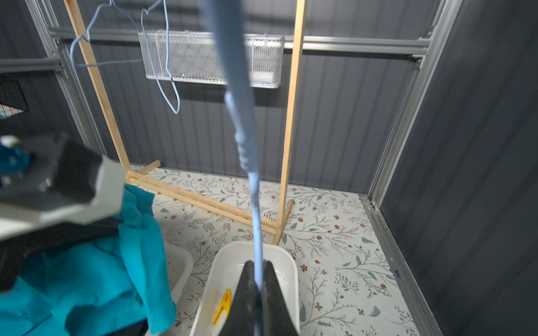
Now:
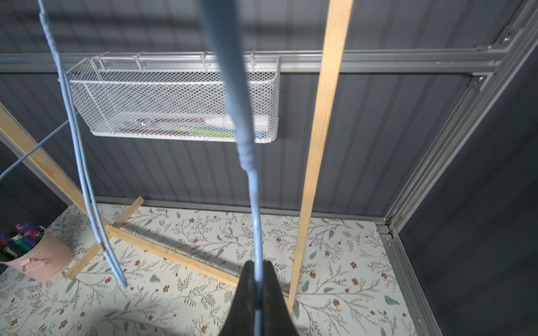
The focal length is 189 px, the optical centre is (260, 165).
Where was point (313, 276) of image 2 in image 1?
[301, 221]
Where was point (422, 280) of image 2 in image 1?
[396, 237]
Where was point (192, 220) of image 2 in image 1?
[200, 179]
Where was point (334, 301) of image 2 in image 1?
[318, 236]
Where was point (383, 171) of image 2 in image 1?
[362, 143]
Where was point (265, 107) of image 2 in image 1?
[271, 66]
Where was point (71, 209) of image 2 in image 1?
hidden
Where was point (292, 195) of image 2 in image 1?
hidden
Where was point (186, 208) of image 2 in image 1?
[196, 172]
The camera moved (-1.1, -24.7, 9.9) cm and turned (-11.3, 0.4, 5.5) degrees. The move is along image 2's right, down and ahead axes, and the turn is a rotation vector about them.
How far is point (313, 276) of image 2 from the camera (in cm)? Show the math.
In image 1: (301, 221)
Lens distortion: small, but non-square pixels can throw off triangulation
Estimated depth ≈ 50.4 cm
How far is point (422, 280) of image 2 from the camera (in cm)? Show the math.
In image 1: (396, 237)
Lens distortion: small, but non-square pixels can throw off triangulation
Estimated depth ≈ 51.9 cm
